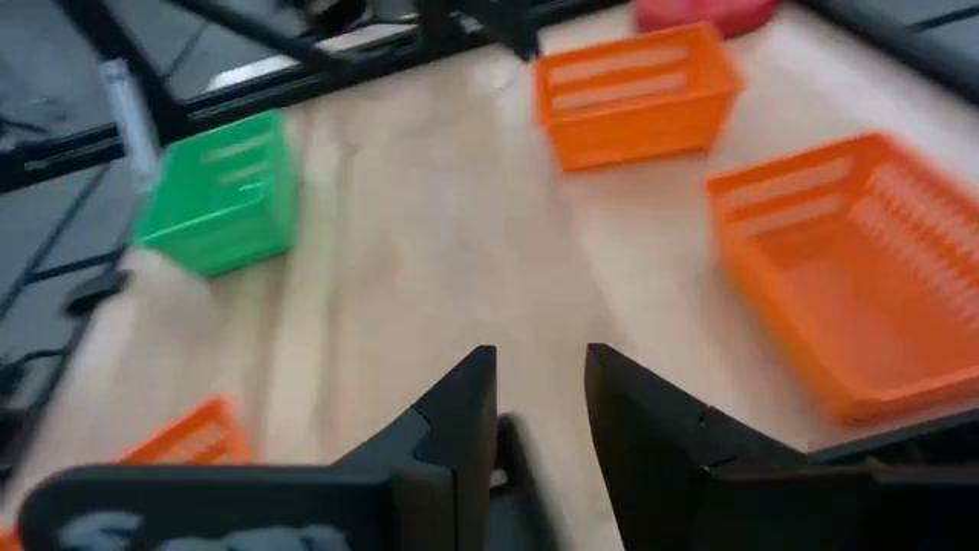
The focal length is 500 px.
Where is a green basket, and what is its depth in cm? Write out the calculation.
Position in the image: (225, 238)
Edge pixels: (137, 228), (295, 175)
Size in pixels = √((295 - 137)² + (228 - 175)²) = 167 px
True size ≈ 13.4 cm
Depth = focal length × true size / size in pixels = 500 × 13.4 / 167 = 40.1 cm
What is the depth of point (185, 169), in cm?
46.9
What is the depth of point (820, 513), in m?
0.040
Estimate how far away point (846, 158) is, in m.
0.290
